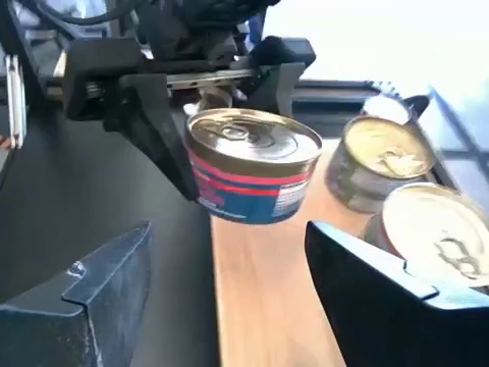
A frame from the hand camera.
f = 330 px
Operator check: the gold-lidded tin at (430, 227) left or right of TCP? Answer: right
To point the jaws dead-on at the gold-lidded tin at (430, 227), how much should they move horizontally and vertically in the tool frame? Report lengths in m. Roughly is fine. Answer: right by 0.16, down by 0.07
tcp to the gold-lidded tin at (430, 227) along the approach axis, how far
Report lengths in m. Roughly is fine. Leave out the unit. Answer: 0.13
